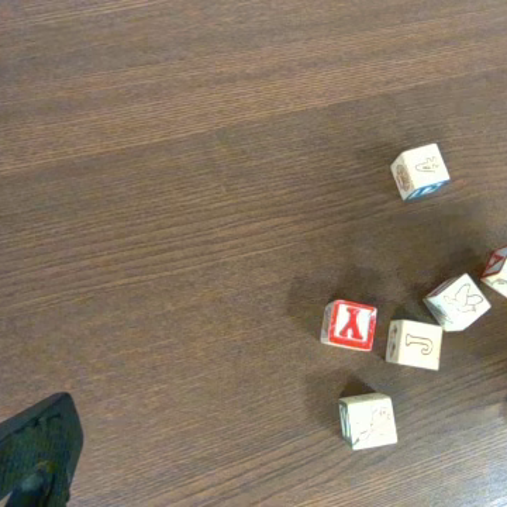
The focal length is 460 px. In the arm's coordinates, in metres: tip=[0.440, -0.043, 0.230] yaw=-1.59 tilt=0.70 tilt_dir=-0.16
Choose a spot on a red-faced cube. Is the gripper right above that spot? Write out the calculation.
Red-faced cube: at (348, 326)
Where the gripper would land: (265, 377)
Offset right in the image ≈ 0.054 m
Offset up in the image ≈ 0.036 m
Image right, in the arm's axes = (cos(yaw), sin(yaw)) = (cos(-1.59), sin(-1.59)) = (-0.019, -1.000)
Image up, in the arm's axes = (-sin(yaw), cos(yaw)) = (1.000, -0.019)
Move = offset right × image right + offset up × image up = 0.054 × (-0.019, -1.000) + 0.036 × (1.000, -0.019) = (0.035, -0.055) m
New position = tip + move = (0.440, -0.043) + (0.035, -0.055) = (0.475, -0.098) m
Distance to move = √(0.035² + (-0.055)²) = 0.065 m
Lined up (within 0.02 m)? 0.065 ≥ 0.02, so no
